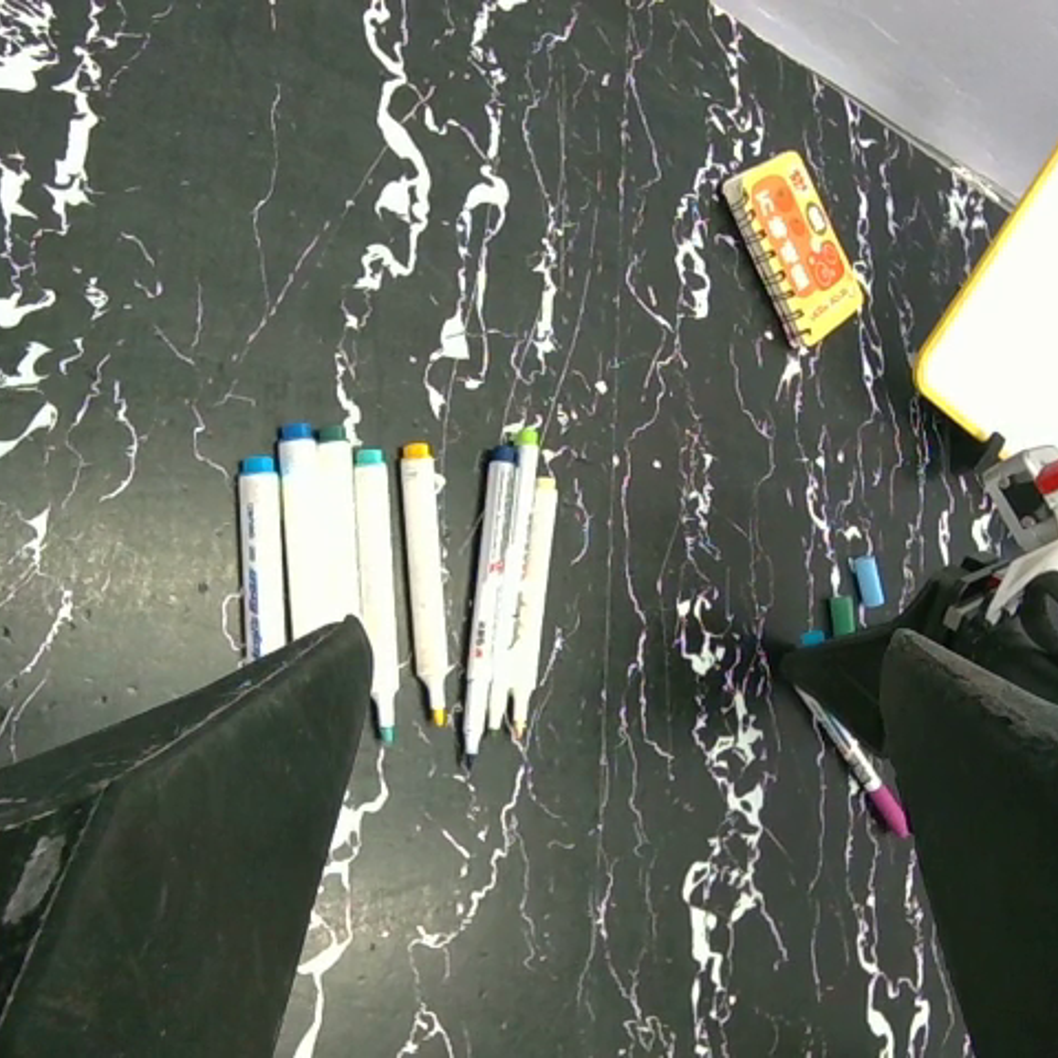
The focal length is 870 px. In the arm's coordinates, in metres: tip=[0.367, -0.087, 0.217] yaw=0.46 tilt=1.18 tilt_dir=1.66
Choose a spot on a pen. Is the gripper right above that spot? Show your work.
Pen: pixel (501, 461)
Where the gripper would land: (241, 657)
Error right in the image ≈ 0.096 m
Error up in the image ≈ 0.084 m
Image right, in the arm's axes = (cos(yaw), sin(yaw)) = (cos(0.46), sin(0.46)) = (0.896, 0.444)
Image up, in the arm's axes = (-sin(yaw), cos(yaw)) = (-0.444, 0.896)
Move = error right * image right + error up * image up = 0.096 * (0.896, 0.444) + 0.084 * (-0.444, 0.896) = (0.049, 0.118) m
New position = tip + move = (0.367, -0.087) + (0.049, 0.118) = (0.416, 0.031) m
Distance to move = sqrt(0.049^2 + 0.118^2) = 0.128 m
Lined up (within 0.02 m)? 0.128 >= 0.02, so no
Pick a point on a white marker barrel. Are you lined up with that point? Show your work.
White marker barrel: pixel (369, 474)
Where the gripper would land: (241, 657)
Error right in the image ≈ 0.038 m
Error up in the image ≈ 0.069 m
Image right, in the arm's axes = (cos(yaw), sin(yaw)) = (cos(0.46), sin(0.46)) = (0.896, 0.444)
Image up, in the arm's axes = (-sin(yaw), cos(yaw)) = (-0.444, 0.896)
Move = error right * image right + error up * image up = 0.038 * (0.896, 0.444) + 0.069 * (-0.444, 0.896) = (0.003, 0.079) m
New position = tip + move = (0.367, -0.087) + (0.003, 0.079) = (0.370, -0.008) m
Distance to move = sqrt(0.003^2 + 0.079^2) = 0.079 m
Lined up (within 0.02 m)? 0.079 >= 0.02, so no
